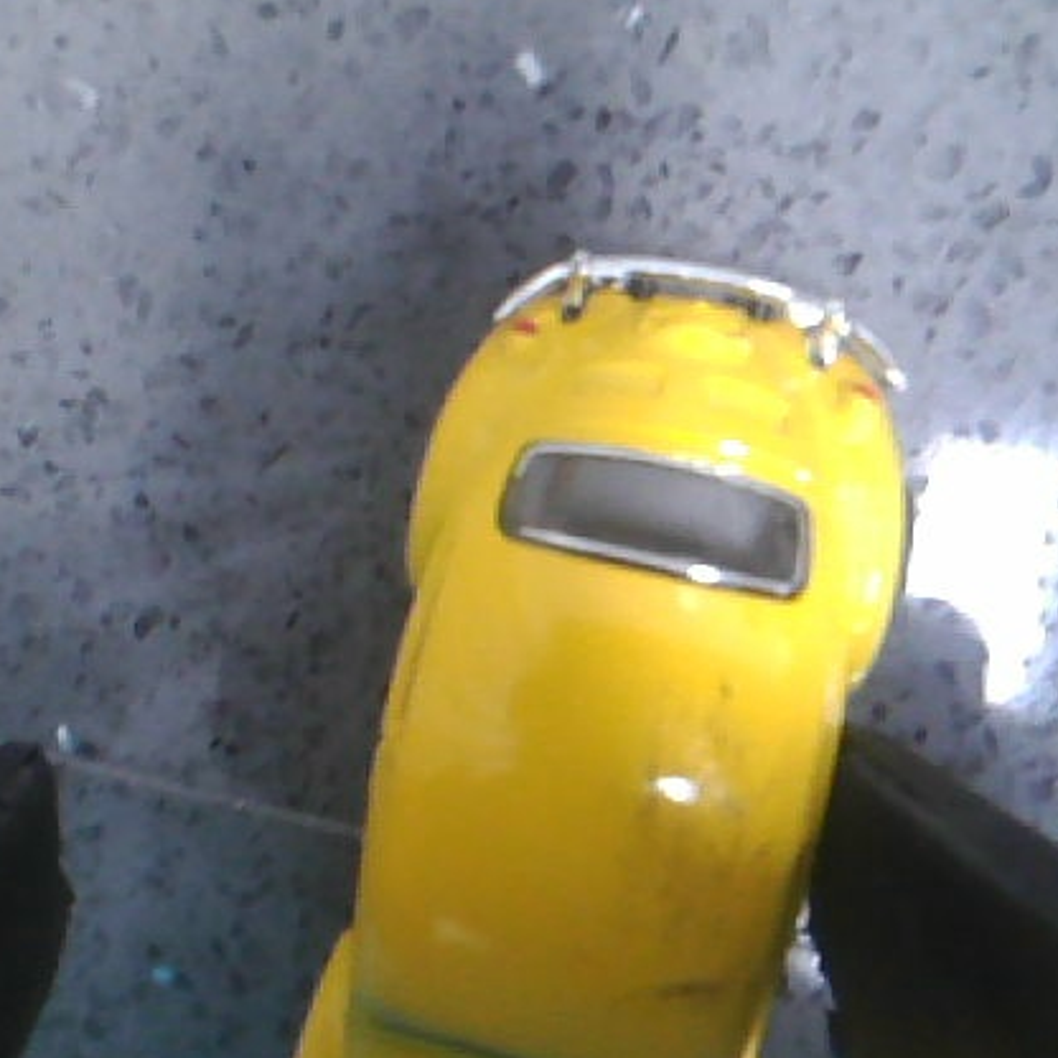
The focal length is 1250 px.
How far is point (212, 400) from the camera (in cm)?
13.9
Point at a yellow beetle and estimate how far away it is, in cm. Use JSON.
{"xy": [659, 525], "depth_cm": 9.4}
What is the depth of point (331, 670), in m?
0.138
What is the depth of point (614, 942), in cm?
9.0
